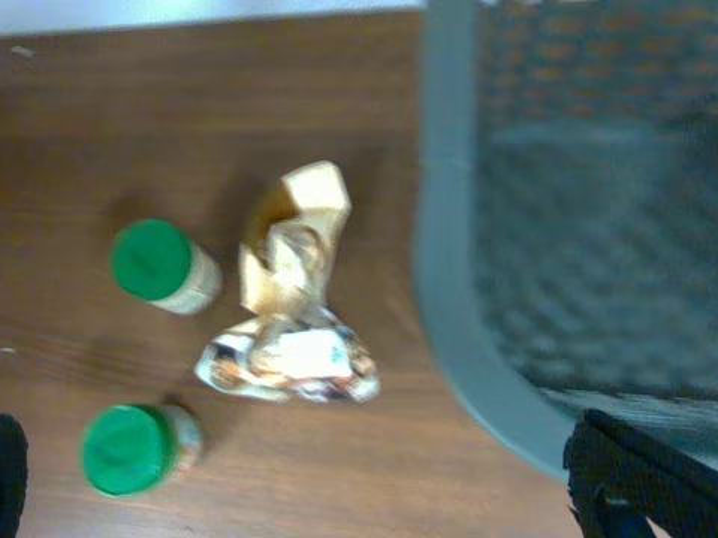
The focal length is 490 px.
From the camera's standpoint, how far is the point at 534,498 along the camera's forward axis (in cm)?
39.3

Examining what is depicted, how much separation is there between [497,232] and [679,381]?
0.18 m

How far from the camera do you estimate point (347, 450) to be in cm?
41.5

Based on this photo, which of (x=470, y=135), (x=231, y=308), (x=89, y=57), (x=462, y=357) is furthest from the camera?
(x=89, y=57)

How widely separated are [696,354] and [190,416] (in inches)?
16.43

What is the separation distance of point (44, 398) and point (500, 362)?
473 mm

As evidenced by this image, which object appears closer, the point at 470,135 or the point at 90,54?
the point at 470,135

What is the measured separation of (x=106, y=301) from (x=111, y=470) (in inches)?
7.40

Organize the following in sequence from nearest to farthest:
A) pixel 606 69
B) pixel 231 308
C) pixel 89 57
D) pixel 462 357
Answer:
pixel 462 357 < pixel 606 69 < pixel 231 308 < pixel 89 57

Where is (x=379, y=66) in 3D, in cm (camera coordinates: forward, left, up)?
(51.8, -2.1, 21.5)

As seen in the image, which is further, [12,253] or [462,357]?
[12,253]

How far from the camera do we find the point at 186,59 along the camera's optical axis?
0.55 meters

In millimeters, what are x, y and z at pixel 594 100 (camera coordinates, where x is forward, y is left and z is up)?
(426, -199, 143)

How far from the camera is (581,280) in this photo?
41.4cm

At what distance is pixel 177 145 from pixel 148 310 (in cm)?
18.3

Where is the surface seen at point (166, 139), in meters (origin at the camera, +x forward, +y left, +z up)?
(0.521, 0.212, 0.143)

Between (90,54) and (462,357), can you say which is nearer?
(462,357)

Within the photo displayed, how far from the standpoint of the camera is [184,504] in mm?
414

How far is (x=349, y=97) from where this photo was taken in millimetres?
512

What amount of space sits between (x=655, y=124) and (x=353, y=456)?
1.289 feet

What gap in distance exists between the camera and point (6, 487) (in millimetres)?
85

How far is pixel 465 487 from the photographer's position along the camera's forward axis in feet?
1.31

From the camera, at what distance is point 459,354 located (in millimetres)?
154
